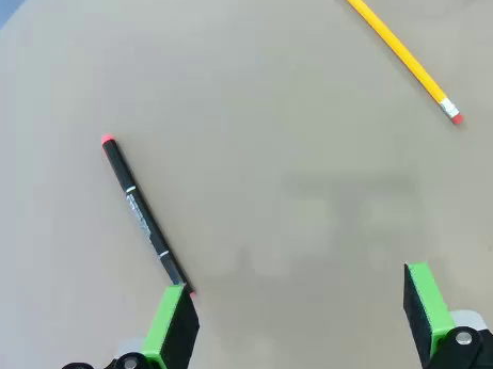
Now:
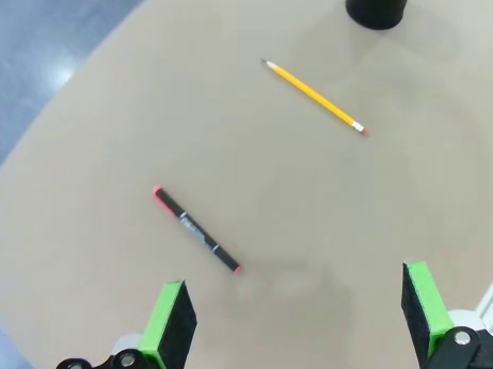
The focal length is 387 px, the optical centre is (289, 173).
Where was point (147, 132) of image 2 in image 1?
[120, 51]
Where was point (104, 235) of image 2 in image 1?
[39, 187]
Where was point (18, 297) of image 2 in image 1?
out of view
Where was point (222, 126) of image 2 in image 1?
[224, 59]
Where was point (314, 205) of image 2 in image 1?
[337, 228]
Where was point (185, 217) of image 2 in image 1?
[131, 193]
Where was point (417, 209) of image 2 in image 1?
out of view
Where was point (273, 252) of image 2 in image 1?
[251, 285]
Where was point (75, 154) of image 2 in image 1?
[34, 68]
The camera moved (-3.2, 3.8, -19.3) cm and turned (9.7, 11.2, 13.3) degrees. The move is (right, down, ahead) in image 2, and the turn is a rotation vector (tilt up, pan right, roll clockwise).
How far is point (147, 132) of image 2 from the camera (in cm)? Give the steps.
In image 1: (120, 51)
Lens distortion: too large to triangulate
Estimated depth ≈ 45.7 cm
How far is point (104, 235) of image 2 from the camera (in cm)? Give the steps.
In image 1: (39, 187)
Lens distortion: too large to triangulate
Estimated depth ≈ 42.5 cm
